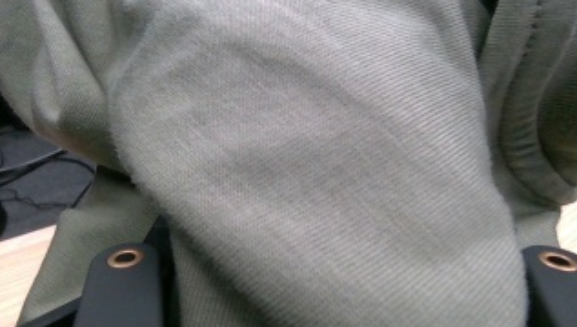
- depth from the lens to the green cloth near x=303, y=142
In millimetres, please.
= 60
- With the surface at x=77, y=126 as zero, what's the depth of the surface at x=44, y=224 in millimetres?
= 1385
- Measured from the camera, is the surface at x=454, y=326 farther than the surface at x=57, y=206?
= Nope
